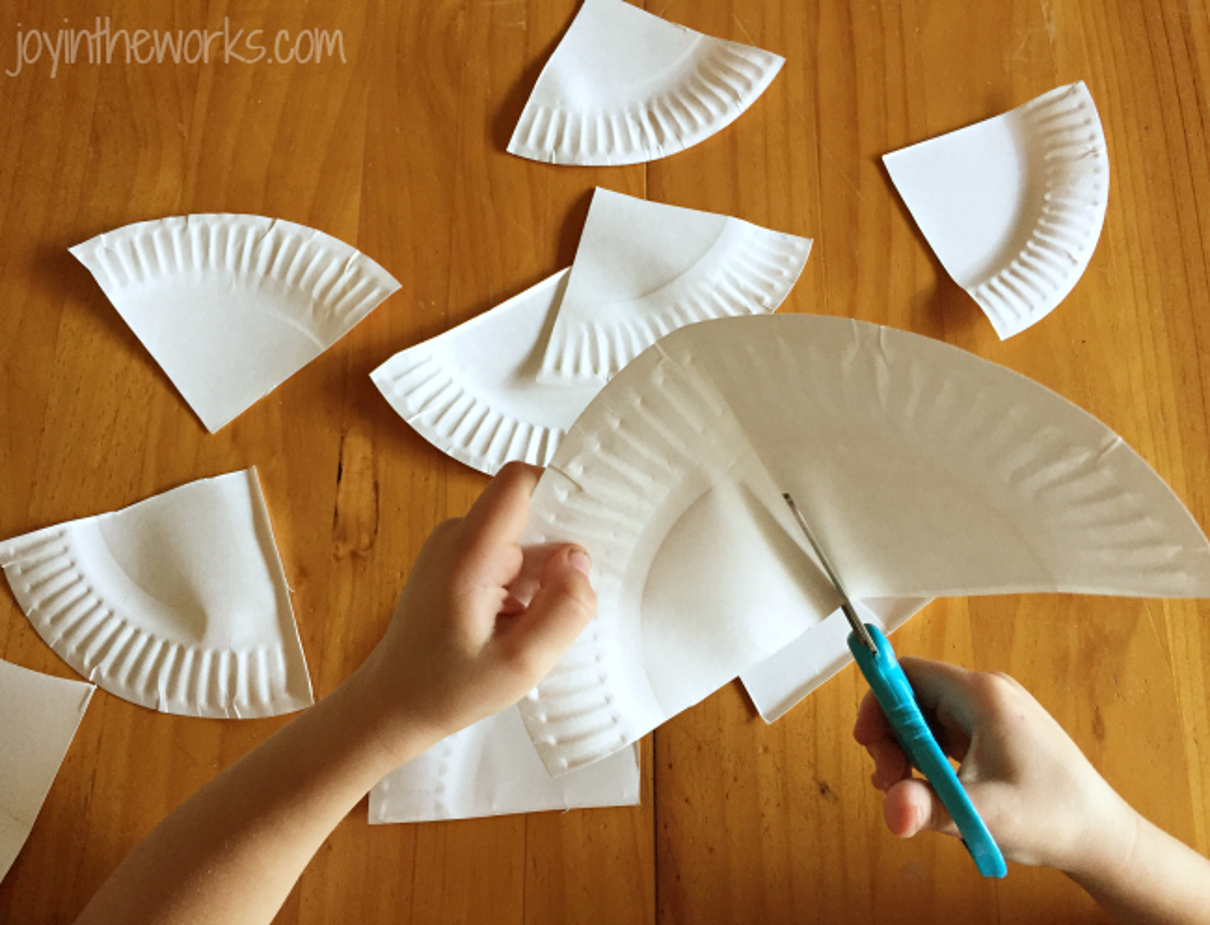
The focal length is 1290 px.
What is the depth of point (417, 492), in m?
0.524
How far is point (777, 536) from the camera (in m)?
0.422
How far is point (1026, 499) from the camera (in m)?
0.388
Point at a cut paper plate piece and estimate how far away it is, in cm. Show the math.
Location: (231, 300)
Edges: (71, 252), (395, 289)
Size in pixels = √((395 - 71)² + (289 - 252)²) = 326 px
Physical size ≈ 14.0 cm
Depth = focal length × physical size / size in pixels = 1290 × 14.0 / 326 = 55.4 cm
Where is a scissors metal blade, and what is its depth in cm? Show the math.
Location: (833, 579)
Edges: (784, 492), (875, 654)
Size in pixels = √((875 - 784)² + (654 - 492)²) = 186 px
Physical size ≈ 6.0 cm
Depth = focal length × physical size / size in pixels = 1290 × 6.0 / 186 = 41.6 cm
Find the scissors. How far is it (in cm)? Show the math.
Location: (909, 721)
Edges: (786, 494), (994, 873)
Size in pixels = √((994 - 786)² + (873 - 494)²) = 432 px
Physical size ≈ 13.9 cm
Depth = focal length × physical size / size in pixels = 1290 × 13.9 / 432 = 41.5 cm
